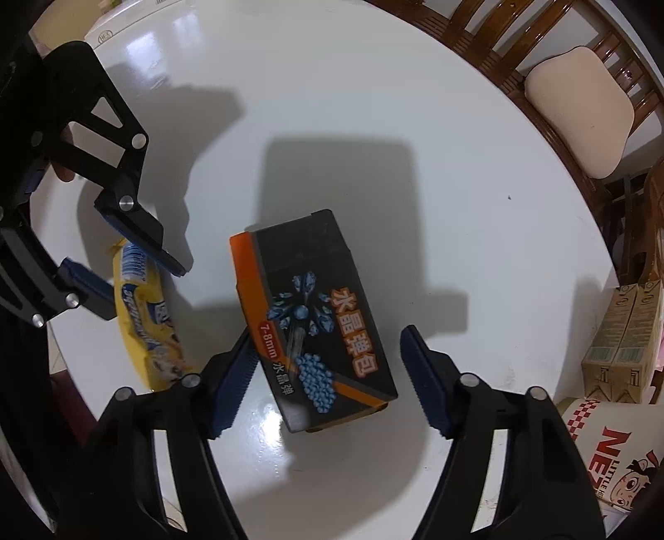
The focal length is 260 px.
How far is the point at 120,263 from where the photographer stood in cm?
9.5

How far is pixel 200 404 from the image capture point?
6.7 cm

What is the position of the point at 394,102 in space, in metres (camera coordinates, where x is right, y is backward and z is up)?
(0.046, -0.156, 0.121)

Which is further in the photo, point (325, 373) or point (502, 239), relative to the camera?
point (502, 239)

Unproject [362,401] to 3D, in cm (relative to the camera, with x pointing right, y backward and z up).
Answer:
(1.3, -9.5, -5.6)

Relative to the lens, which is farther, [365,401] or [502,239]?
[502,239]

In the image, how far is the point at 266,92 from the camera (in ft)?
0.485

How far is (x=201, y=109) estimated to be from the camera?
5.57 inches

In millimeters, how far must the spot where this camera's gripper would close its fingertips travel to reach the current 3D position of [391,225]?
69

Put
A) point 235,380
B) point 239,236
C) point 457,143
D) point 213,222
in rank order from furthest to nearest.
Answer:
1. point 457,143
2. point 213,222
3. point 239,236
4. point 235,380

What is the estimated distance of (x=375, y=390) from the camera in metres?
0.097

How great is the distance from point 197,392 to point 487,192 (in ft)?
0.650

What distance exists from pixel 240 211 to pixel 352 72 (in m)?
0.142

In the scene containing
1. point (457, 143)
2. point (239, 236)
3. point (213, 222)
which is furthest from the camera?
point (457, 143)

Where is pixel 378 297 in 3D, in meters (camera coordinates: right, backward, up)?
(0.024, -0.132, -0.016)

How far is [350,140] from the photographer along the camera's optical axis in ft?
0.479

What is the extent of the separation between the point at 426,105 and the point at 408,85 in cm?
2.5

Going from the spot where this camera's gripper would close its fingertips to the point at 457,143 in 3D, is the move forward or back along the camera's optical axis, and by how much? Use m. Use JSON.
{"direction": "forward", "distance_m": 0.026}

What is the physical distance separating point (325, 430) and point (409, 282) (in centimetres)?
9.3

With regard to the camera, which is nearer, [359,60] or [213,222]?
[213,222]

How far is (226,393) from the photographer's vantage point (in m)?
0.076

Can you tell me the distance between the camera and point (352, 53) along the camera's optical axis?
0.537 feet

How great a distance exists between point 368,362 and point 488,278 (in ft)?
0.326

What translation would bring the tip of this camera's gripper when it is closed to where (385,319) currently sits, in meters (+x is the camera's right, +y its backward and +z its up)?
(0.027, -0.001, 0.009)

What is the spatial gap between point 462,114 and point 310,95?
0.124m

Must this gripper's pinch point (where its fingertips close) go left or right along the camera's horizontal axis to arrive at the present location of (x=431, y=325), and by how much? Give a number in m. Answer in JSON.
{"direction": "right", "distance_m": 0.054}

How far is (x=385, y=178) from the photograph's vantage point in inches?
5.66
